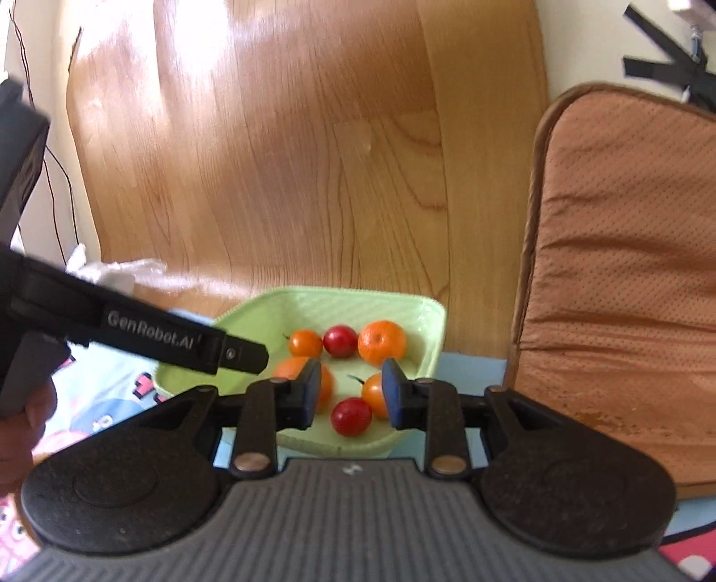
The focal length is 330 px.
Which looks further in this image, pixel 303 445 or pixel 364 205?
pixel 364 205

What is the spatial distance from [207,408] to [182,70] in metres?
0.39

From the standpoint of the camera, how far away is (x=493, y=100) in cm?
20.2

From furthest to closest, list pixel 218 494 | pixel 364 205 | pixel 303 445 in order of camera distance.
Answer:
pixel 364 205 → pixel 303 445 → pixel 218 494

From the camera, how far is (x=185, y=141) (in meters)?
0.34

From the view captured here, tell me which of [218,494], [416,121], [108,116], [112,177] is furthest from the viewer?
[112,177]

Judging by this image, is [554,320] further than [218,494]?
Yes

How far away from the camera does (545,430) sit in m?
0.06

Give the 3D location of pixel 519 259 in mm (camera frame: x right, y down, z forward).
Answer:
(145, -23, 255)

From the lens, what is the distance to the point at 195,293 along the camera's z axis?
420 millimetres

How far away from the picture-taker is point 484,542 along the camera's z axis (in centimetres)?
3.7

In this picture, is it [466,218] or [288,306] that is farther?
[288,306]

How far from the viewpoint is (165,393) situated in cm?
17.1

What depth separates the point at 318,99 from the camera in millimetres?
249

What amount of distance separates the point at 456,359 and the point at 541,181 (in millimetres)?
162

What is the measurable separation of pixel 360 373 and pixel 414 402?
0.17 meters

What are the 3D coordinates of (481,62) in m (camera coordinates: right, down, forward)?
(0.096, -0.162, 0.187)

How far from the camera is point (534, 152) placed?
8.21 inches

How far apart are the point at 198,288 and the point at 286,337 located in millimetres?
191

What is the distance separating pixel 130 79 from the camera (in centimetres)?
33.1

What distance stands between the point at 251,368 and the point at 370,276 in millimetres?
183

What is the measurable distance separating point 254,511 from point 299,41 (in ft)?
1.00

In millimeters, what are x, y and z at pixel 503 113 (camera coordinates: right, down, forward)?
(115, -129, 205)
